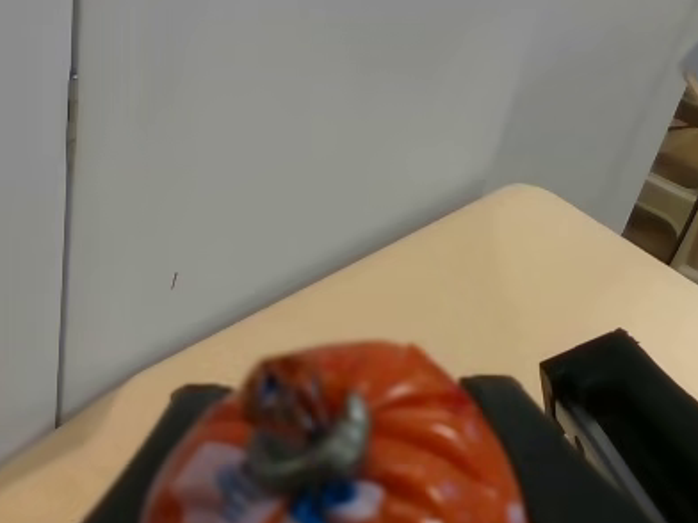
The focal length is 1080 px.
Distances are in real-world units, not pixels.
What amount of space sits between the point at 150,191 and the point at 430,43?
22.7 centimetres

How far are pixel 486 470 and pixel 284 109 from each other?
53.1cm

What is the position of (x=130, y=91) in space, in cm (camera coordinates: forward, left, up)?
(51.0, 10.3, 8.1)

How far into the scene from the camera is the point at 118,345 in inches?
24.35

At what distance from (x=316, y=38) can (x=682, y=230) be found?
1416 millimetres

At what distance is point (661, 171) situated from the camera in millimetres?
2171

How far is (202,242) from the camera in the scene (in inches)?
24.60

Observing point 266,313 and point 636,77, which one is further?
point 636,77

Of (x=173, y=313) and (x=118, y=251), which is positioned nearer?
(x=118, y=251)

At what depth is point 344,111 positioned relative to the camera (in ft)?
2.163

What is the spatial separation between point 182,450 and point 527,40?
0.737 m

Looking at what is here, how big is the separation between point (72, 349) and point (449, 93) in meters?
0.319

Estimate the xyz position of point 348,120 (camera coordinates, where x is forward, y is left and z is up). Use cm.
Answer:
(66.8, 0.0, 8.8)

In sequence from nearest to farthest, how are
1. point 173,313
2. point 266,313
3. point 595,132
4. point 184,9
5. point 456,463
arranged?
point 456,463
point 184,9
point 173,313
point 266,313
point 595,132

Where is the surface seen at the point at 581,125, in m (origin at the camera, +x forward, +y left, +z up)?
(1.007, -0.214, 0.126)

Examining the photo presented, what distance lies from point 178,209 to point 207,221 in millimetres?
31

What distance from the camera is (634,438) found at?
0.756ft

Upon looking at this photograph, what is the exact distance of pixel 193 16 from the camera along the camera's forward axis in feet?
1.677

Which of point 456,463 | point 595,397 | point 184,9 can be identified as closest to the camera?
point 456,463

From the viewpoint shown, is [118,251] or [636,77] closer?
[118,251]

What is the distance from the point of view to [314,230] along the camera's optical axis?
2.343ft

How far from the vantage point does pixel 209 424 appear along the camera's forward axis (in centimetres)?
10.4

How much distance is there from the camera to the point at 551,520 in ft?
0.291
